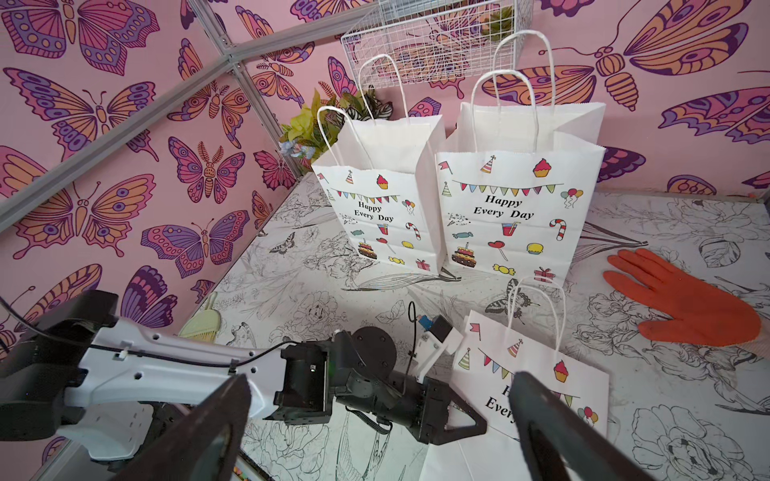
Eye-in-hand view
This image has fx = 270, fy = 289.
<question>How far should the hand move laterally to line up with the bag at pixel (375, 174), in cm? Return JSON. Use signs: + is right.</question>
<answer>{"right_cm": -0.8}</answer>
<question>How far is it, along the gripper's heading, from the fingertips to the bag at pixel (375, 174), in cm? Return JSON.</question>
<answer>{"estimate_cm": 36.4}</answer>
